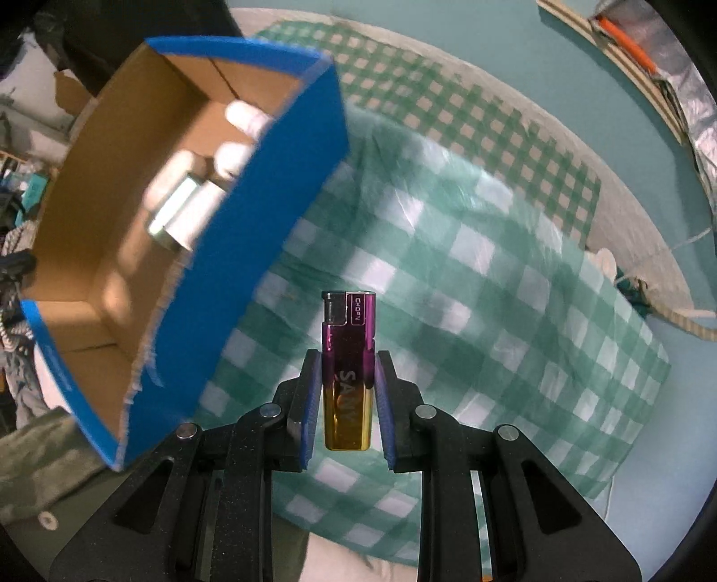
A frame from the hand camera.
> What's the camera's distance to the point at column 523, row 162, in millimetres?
528 millimetres.
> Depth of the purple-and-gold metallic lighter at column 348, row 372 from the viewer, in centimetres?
11.1 centimetres.
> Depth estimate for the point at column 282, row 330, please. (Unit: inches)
8.7 inches.
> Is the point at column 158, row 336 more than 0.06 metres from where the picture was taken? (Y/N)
Y.
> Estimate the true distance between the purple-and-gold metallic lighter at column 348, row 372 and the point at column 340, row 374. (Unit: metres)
0.003 metres.
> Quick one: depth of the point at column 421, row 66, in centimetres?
53.2 centimetres.
